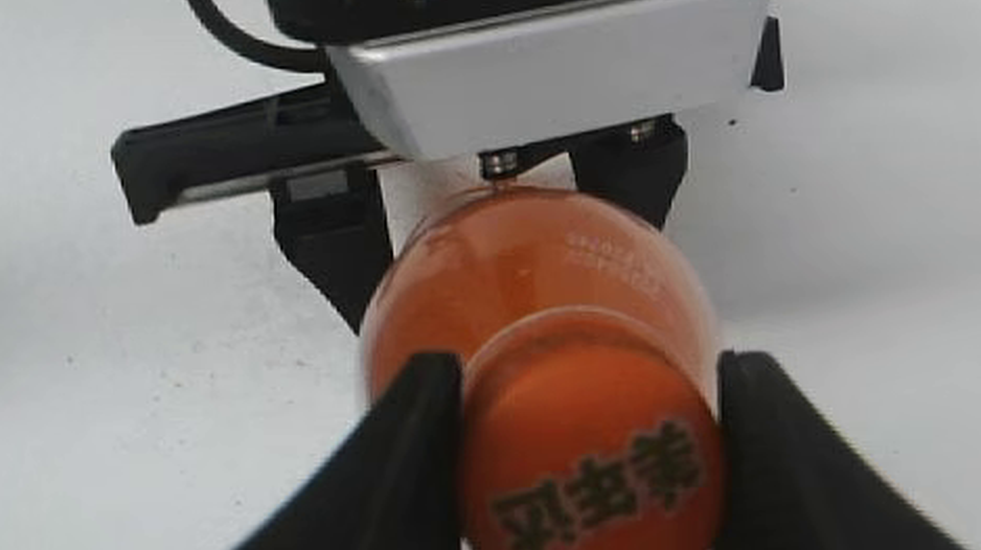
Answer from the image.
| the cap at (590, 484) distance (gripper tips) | 2.0 cm |
